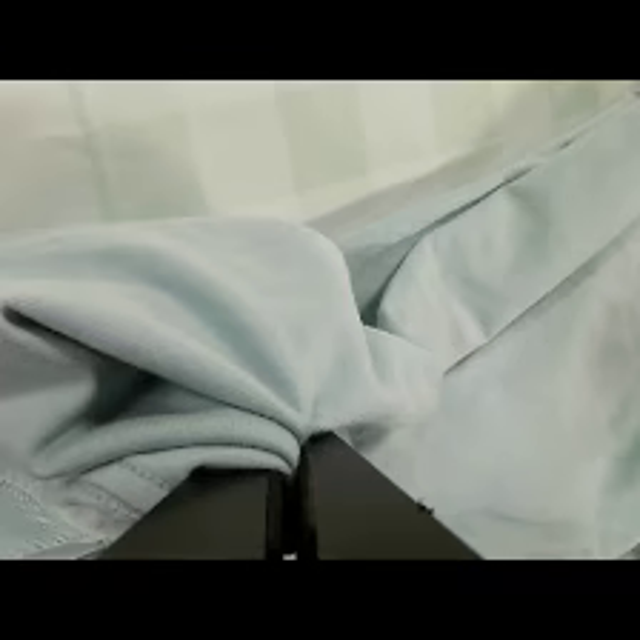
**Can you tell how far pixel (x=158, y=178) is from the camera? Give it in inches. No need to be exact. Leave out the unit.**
10

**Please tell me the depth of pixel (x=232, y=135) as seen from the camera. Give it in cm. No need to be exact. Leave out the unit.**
26

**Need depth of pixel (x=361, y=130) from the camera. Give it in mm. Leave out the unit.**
286

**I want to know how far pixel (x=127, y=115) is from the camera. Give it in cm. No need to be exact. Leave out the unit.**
23

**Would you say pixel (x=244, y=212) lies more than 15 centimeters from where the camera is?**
Yes.

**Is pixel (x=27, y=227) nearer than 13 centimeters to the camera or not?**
No.

